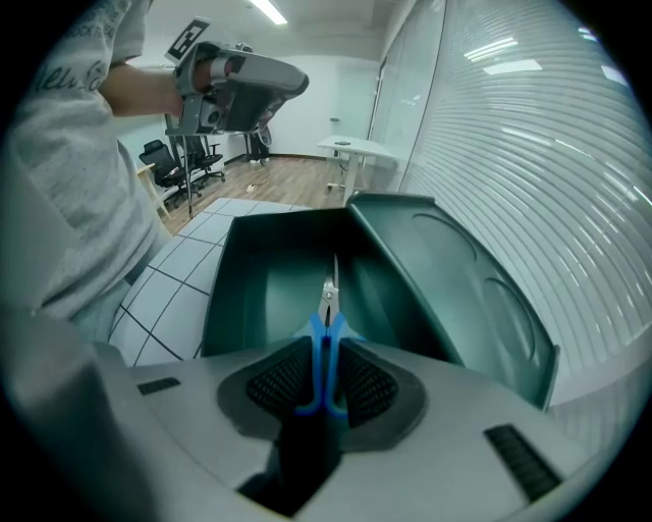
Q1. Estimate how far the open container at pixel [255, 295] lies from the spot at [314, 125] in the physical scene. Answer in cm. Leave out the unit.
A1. 414.7

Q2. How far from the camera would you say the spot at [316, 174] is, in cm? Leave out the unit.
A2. 269.5

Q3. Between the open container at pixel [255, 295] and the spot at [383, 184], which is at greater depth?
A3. spot at [383, 184]

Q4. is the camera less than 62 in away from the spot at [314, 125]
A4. No

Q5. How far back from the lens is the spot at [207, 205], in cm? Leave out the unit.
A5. 170.0

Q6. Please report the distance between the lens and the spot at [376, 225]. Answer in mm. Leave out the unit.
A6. 131

